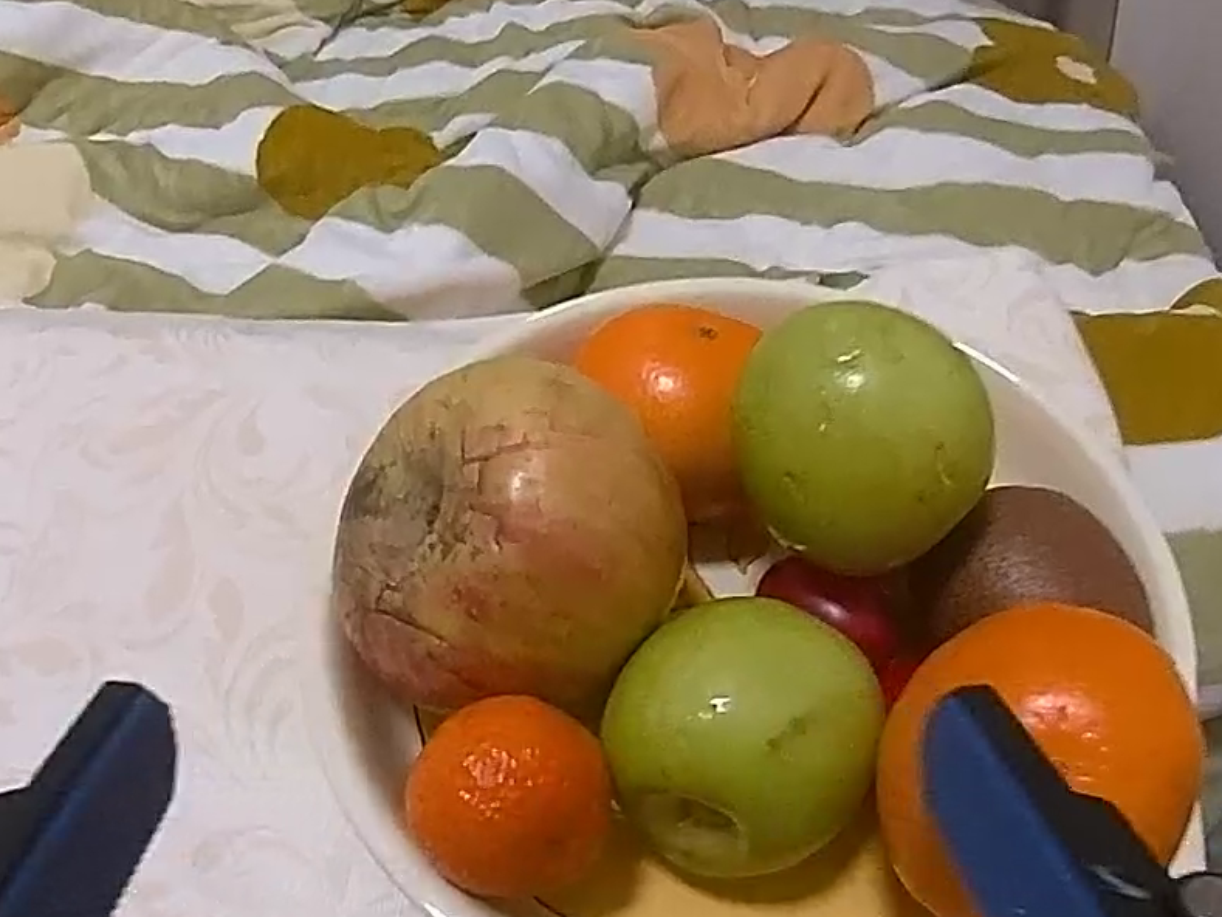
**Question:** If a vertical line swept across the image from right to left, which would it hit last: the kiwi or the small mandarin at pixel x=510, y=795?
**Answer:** the small mandarin

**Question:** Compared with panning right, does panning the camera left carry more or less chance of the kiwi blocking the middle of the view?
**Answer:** less

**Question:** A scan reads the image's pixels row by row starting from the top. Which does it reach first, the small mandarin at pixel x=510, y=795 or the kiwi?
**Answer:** the kiwi

